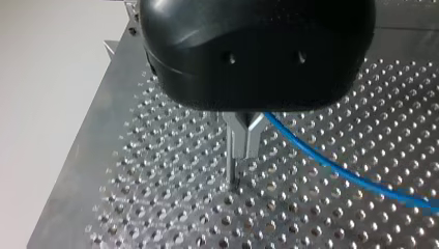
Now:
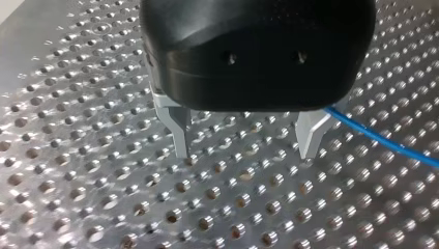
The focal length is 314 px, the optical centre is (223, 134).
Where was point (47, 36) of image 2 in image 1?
[113, 148]
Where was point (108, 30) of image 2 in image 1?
[159, 133]
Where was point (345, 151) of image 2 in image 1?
[370, 221]
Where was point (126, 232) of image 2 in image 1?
out of view
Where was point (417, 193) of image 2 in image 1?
out of view
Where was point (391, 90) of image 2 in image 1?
[403, 153]
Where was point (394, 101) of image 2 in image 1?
[407, 164]
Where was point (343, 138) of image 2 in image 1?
[367, 209]
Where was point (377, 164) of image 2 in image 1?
[398, 229]
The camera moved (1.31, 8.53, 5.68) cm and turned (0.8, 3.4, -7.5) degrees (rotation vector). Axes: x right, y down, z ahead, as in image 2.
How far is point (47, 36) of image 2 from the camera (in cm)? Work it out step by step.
In image 1: (113, 148)
Lens distortion: small
Without the rotation = (113, 148) rotated by (-0.8, -3.4, 7.5) degrees = (90, 137)
Disparity in y = 137 - 36 = 101 px
Pixels from centre = 137 - 134 = 3 px
Depth = (focal length · move down - pixels from centre · move ahead) / disparity = (314 · 8.53 - 3 · 5.68) / 101 = (2678.42 - 17.04) / 101 = 2661.38 / 101 = 26.4 cm
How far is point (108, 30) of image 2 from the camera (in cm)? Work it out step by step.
In image 1: (159, 133)
Lens distortion: small
Without the rotation = (159, 133) rotated by (-0.8, -3.4, 7.5) degrees = (140, 128)
Disparity in y = 128 - 30 = 98 px
Pixels from centre = 128 - 134 = -6 px
Depth = (focal length · move down - pixels from centre · move ahead) / disparity = (314 · 8.53 - (-6) · 5.68) / 98 = (2678.42 - (-34.08)) / 98 = 2712.5 / 98 = 27.7 cm
